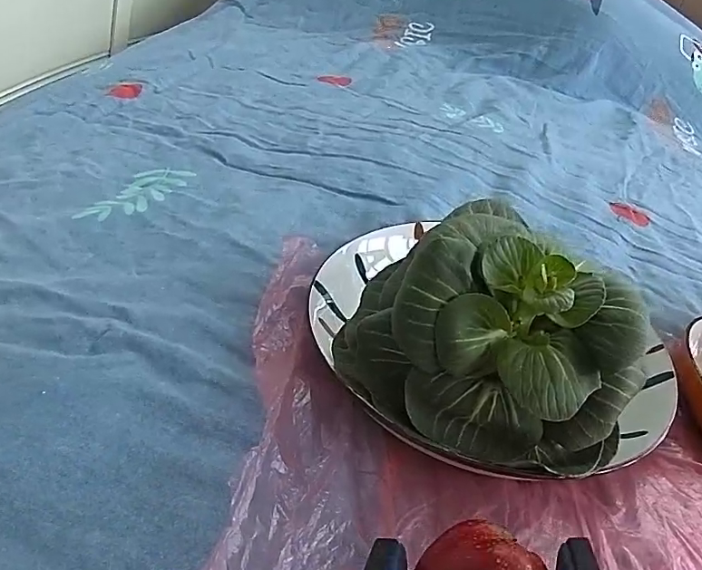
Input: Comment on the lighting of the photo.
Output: Soft and fairly even
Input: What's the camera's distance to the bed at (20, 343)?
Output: 23.0 cm.
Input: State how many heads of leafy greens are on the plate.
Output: Just one
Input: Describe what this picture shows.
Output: A leafy green vegetable sits on a white plate with dark markings, on a pink plastic bag over a blue patterned fabric, with a round red object between dark gripper tips at the bottom edge.
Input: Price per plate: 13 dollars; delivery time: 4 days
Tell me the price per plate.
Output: The price per plate is 13 dollars.
